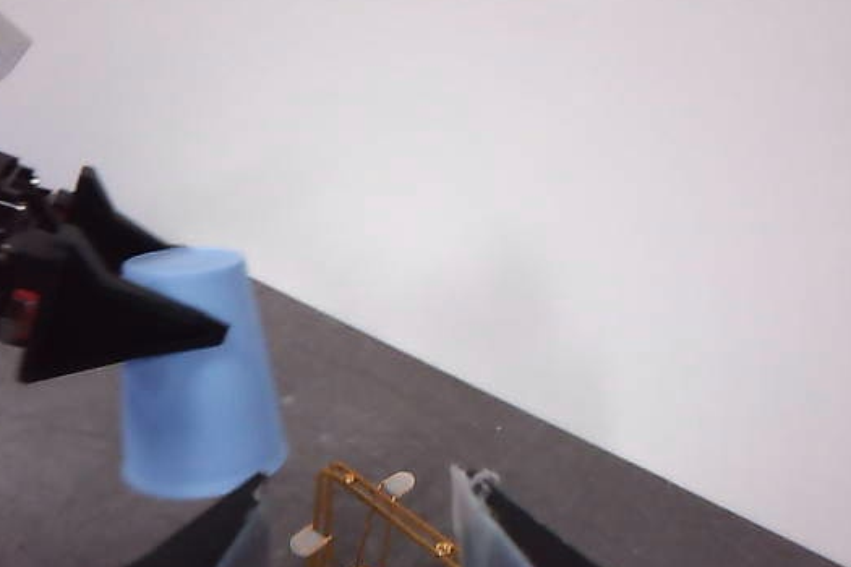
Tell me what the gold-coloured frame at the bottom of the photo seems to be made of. It seems to be made of metal wire or thin metal rods.
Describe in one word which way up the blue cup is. Inverted
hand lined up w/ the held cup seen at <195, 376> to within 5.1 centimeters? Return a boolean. False
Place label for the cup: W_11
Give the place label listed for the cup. The place label for the cup is W_11.
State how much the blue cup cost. I can't tell the cup's price from the photo.
